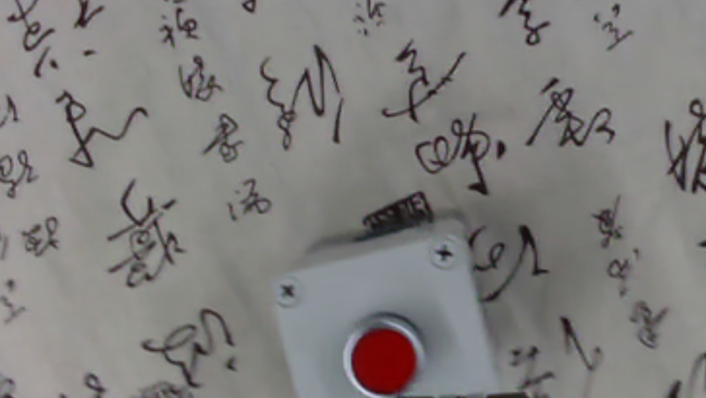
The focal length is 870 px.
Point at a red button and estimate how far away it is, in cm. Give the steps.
Position in the image: (385, 352)
Edge pixels: (384, 329), (384, 395)
Size in pixels = 395 - 329 = 66 px
Actual size: about 2.3 cm
Distance from the camera = focal length * actual size / size in pixels = 870 * 2.3 / 66 = 30.3 cm
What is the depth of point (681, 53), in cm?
39.1
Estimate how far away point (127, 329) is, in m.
0.405
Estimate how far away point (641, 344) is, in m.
0.403
